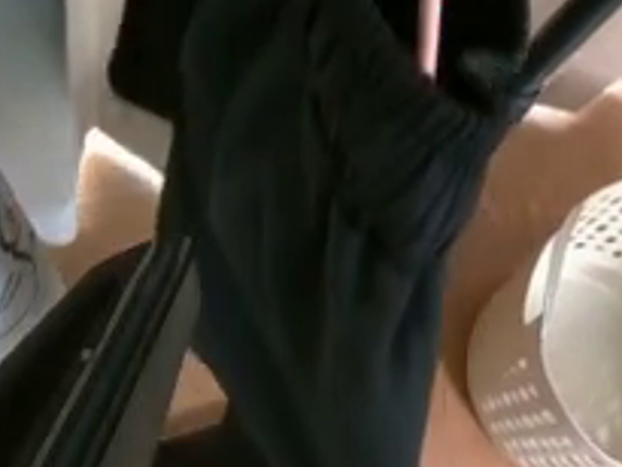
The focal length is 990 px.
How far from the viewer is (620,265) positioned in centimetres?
132.0

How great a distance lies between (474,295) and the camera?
132.5cm

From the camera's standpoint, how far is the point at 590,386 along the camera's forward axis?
1.296 meters

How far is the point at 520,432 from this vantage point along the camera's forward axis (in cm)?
114.4
